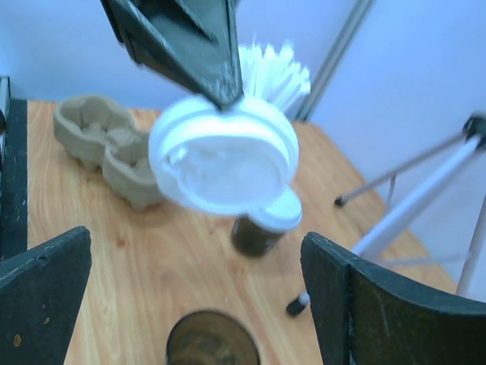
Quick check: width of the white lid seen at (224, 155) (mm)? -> 83
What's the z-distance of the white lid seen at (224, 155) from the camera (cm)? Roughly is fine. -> 19
